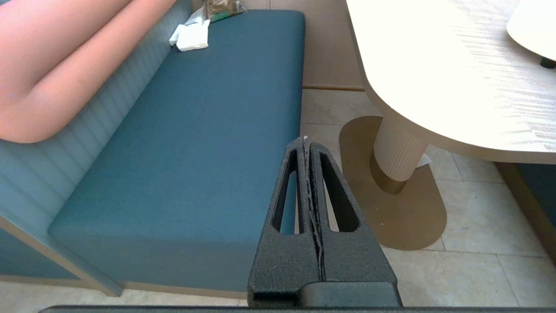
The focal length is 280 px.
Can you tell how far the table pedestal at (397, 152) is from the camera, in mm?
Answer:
The depth is 1022 mm.
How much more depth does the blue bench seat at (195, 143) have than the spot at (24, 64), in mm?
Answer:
by 261 mm
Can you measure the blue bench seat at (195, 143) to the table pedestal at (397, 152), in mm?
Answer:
705 mm or so.
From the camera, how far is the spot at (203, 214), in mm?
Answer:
Depth: 592 mm.
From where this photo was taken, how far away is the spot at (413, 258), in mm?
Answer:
Its depth is about 1037 mm.
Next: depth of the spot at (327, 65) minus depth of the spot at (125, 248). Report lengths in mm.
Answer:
It's 1016 mm farther away.
